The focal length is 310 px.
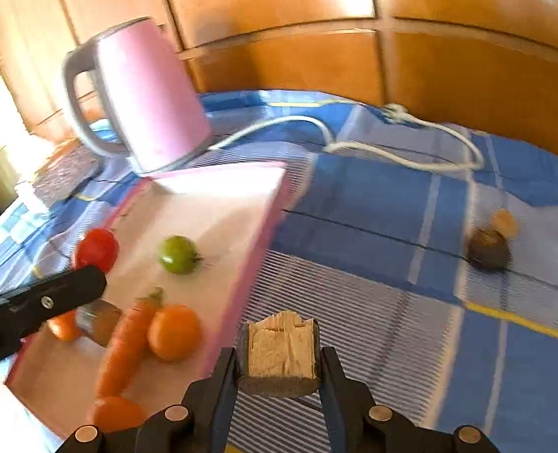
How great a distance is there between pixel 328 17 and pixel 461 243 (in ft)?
1.229

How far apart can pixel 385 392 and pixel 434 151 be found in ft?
0.949

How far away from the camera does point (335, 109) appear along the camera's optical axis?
0.442 meters

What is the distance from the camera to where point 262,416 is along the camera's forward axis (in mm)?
151

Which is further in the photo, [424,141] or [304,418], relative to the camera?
[424,141]

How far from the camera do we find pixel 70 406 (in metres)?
0.163

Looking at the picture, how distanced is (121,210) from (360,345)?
11.51 inches

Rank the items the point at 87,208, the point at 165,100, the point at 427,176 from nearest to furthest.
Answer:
1. the point at 427,176
2. the point at 165,100
3. the point at 87,208

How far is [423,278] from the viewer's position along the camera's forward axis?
209 mm

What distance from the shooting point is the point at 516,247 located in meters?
0.208

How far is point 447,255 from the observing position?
221mm

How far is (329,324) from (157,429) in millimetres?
150

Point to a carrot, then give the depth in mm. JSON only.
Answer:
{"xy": [125, 348], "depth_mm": 172}

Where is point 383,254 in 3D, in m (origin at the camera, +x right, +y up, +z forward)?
(0.085, -0.021, 0.235)

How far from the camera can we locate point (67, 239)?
0.371m

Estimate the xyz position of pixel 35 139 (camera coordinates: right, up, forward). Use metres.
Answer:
(-0.479, 0.199, 0.449)

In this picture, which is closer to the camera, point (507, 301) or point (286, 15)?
point (507, 301)

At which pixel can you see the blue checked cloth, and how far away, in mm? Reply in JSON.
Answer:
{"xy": [531, 373], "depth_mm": 129}

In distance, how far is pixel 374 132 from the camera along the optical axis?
39.4cm
